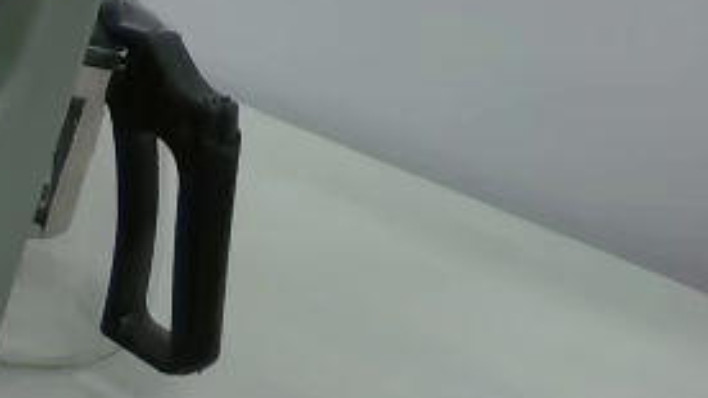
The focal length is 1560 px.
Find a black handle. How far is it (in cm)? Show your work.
Pixel: (162, 98)
Edge pixels: (170, 31), (173, 373)
Size in the image = √((173 − 170)² + (373 − 31)²) = 342 px
Physical size ≈ 10.9 cm
Depth = focal length × physical size / size in the image = 1560 × 10.9 / 342 = 49.7 cm
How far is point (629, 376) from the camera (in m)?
0.69
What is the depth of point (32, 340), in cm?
53.6
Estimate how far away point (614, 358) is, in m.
0.71
